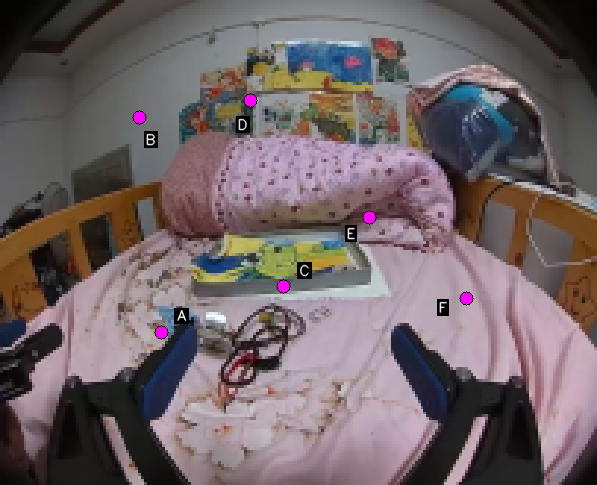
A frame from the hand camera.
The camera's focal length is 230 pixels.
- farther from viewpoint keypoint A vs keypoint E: keypoint E
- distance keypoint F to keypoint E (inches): 14.9
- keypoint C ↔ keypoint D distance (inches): 47.9
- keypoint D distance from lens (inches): 43.1
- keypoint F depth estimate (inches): 12.5
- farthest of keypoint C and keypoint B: keypoint B
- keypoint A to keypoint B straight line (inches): 65.0
